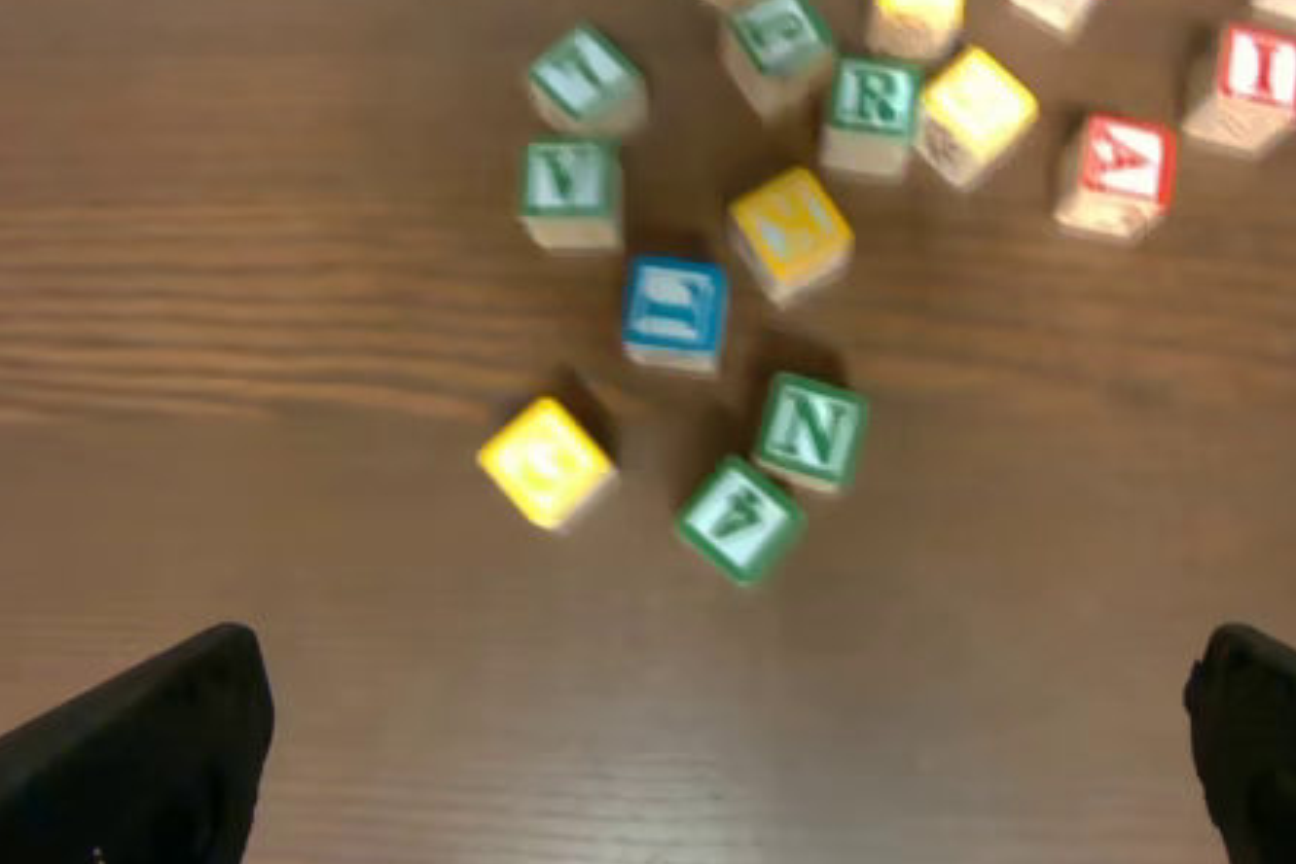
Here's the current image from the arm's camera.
The block @ [544, 459] width in m? Roughly is fine. Answer: approx. 0.03 m
What's the camera's distance to the block @ [544, 459] in m? Roughly is fine. Answer: approx. 0.30 m
